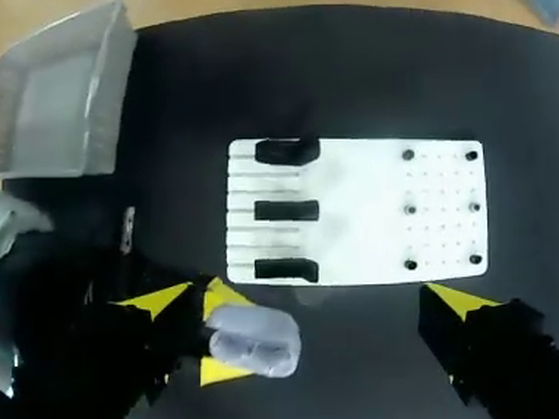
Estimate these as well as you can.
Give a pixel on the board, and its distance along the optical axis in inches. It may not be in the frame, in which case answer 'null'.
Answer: x=369, y=214, 13 inches
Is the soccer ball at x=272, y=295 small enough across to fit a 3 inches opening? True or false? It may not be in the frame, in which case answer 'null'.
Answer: null
